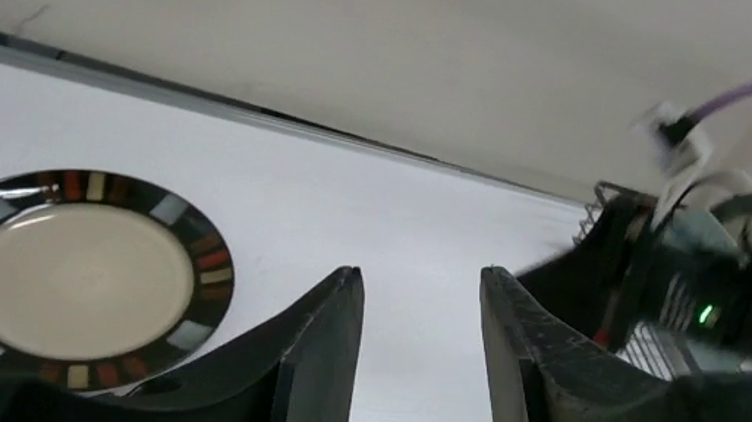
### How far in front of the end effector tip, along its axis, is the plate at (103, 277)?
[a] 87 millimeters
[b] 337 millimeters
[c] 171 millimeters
c

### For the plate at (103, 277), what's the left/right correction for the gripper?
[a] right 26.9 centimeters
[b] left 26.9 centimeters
b

